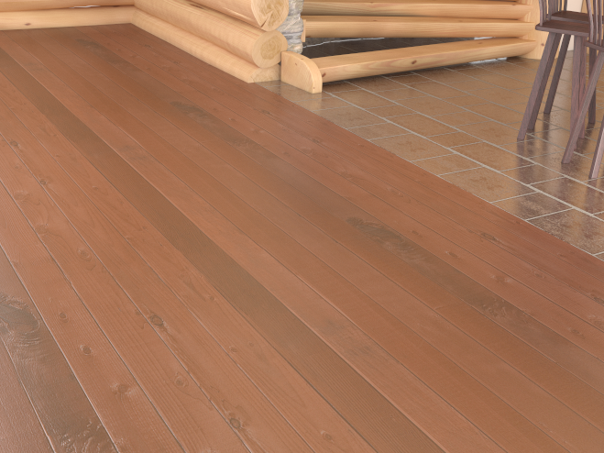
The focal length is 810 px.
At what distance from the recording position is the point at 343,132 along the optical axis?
614cm

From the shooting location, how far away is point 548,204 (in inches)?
194

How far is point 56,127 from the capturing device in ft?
19.8

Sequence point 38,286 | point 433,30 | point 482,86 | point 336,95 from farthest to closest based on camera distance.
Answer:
1. point 433,30
2. point 482,86
3. point 336,95
4. point 38,286

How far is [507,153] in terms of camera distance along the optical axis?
19.1 ft

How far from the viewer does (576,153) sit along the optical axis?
586cm

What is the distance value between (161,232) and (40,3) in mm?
5807

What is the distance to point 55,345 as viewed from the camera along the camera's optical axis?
11.1 ft

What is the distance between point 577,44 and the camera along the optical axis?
18.8ft

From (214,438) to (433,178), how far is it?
9.52 ft

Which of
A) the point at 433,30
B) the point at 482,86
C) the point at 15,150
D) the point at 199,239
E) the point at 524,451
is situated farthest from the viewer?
the point at 433,30

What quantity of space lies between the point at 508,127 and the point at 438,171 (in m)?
1.27

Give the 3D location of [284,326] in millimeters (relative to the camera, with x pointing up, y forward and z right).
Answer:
(-438, 3558, -75)

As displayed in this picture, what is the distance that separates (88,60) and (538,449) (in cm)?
632

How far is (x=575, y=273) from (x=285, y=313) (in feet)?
5.05

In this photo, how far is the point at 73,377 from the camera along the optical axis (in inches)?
125

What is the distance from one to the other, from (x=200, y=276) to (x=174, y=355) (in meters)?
0.69

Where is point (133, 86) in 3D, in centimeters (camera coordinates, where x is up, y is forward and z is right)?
(121, 713, -146)

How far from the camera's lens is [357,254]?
13.9 feet

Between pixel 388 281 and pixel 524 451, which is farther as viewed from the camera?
pixel 388 281

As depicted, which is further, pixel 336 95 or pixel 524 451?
pixel 336 95

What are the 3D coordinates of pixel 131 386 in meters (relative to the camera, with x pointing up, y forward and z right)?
(-0.61, 3.14, -0.65)
